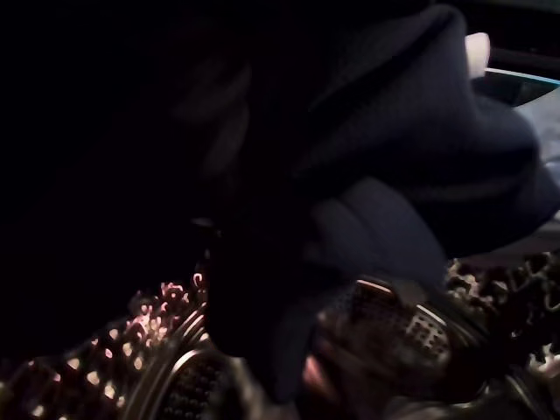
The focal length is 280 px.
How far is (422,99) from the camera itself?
61 mm

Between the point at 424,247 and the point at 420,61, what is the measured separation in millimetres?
45

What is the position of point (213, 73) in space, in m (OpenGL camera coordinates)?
(-0.013, 0.036, -0.066)

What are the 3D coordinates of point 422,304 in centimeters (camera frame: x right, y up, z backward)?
(25.6, -13.5, -45.7)

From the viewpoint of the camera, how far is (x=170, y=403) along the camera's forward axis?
1.243ft

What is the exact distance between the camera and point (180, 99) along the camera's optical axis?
2.81 inches

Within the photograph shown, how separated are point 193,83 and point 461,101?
0.063 meters

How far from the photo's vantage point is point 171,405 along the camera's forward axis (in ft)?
1.238

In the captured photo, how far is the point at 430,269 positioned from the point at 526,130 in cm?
4.3

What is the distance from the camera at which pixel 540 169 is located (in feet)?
0.252

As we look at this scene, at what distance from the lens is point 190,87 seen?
0.068 m

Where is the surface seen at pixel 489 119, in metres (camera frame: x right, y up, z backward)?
(0.055, 0.026, -0.068)

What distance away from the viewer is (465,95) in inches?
2.50

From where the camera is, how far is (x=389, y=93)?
0.198 feet

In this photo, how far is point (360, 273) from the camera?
0.225ft

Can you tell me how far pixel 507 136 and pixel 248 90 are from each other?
6.6 cm

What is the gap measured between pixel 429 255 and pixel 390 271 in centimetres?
1.3
